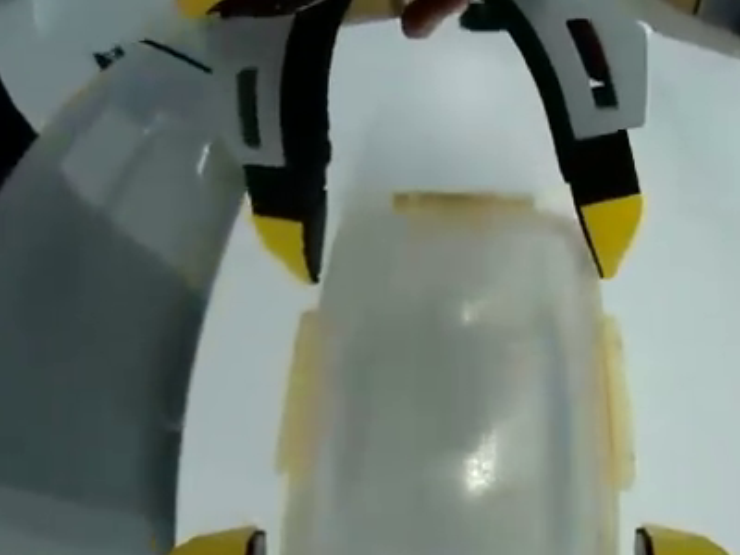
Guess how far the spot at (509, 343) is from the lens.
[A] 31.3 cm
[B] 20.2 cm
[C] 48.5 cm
B
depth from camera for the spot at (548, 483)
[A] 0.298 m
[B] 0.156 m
B
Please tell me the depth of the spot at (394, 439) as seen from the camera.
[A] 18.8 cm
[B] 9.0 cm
A
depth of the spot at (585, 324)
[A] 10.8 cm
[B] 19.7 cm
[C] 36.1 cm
B
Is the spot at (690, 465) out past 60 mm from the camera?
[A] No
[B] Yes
B
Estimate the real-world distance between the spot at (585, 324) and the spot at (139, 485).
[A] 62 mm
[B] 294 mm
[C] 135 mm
B
